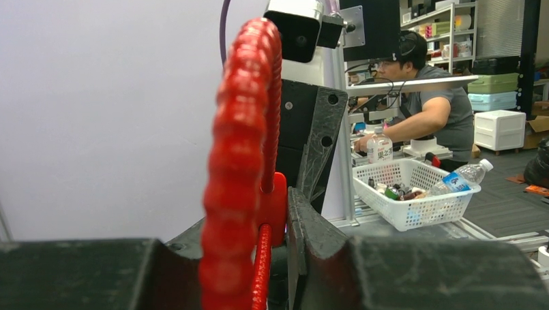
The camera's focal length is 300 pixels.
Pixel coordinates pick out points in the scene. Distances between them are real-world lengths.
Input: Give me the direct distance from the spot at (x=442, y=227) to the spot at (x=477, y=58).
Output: That's roughly 430 centimeters.
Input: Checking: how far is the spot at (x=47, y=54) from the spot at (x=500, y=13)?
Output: 515 centimeters
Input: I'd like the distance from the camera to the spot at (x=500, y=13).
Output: Maybe 399 centimeters.
